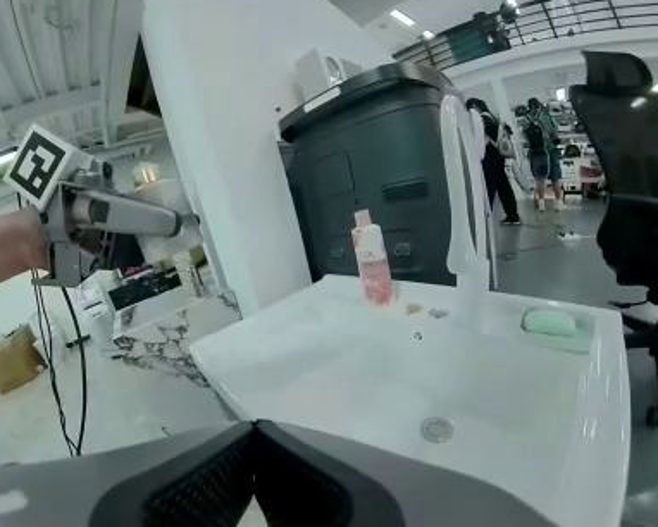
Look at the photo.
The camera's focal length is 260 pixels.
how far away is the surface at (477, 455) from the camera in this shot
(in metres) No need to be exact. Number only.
0.24
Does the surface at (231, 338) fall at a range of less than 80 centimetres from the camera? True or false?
true
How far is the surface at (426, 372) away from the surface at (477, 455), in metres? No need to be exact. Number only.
0.15
